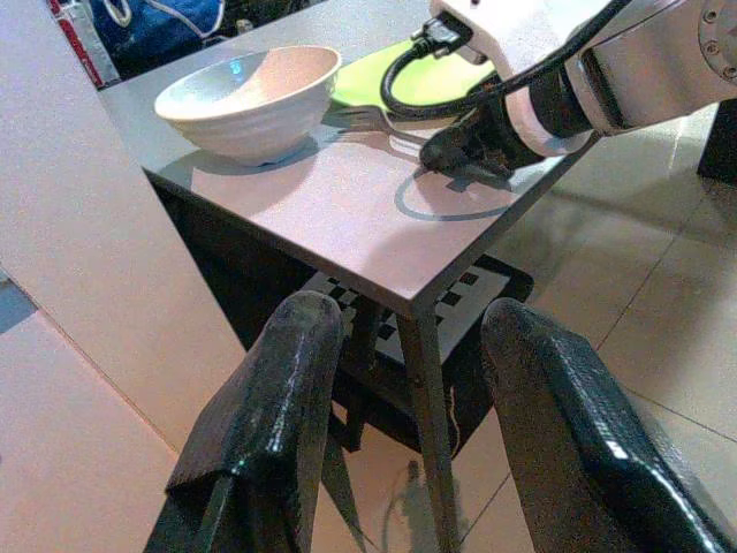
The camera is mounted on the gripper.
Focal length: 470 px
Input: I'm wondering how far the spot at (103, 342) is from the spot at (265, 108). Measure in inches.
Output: 7.7 inches.
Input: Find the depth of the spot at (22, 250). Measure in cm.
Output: 24.7 centimeters.
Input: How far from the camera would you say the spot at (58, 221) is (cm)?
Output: 25.3 centimeters.
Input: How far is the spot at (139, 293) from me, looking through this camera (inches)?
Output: 12.1 inches.
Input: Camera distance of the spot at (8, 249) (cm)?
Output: 24.2 centimeters.
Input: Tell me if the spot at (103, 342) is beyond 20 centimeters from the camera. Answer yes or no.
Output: Yes.
